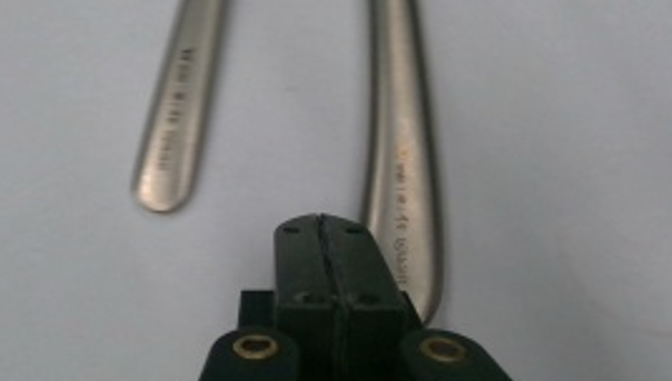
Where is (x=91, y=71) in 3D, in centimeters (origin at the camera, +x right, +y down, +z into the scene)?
(-5.9, -2.9, 12.6)

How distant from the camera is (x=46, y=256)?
111 millimetres

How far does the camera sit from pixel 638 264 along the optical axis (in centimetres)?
11.8

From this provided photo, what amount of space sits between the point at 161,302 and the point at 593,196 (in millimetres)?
93

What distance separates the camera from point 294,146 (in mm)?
122

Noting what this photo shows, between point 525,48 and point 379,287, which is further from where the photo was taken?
point 525,48

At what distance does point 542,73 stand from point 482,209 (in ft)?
0.117

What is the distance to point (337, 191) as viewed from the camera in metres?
0.119

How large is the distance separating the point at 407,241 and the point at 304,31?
2.19 inches

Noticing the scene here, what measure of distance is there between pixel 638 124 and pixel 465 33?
42 mm

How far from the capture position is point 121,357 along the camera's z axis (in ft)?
0.344

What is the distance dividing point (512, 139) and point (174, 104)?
76mm

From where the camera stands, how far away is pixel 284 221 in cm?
11.5

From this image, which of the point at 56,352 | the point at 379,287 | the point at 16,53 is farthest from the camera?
the point at 16,53

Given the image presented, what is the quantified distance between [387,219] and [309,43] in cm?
4.6

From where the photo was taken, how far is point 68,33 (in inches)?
5.08

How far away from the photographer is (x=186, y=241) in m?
0.114

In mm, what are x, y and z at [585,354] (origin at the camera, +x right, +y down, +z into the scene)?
(48, 32, 111)

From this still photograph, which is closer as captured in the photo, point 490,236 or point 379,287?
point 379,287

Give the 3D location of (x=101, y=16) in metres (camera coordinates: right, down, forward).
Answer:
(-0.058, -0.044, 0.131)

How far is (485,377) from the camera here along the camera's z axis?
0.063 m

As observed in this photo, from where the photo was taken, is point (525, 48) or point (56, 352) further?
point (525, 48)

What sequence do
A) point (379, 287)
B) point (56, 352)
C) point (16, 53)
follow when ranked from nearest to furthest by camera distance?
point (379, 287) → point (56, 352) → point (16, 53)
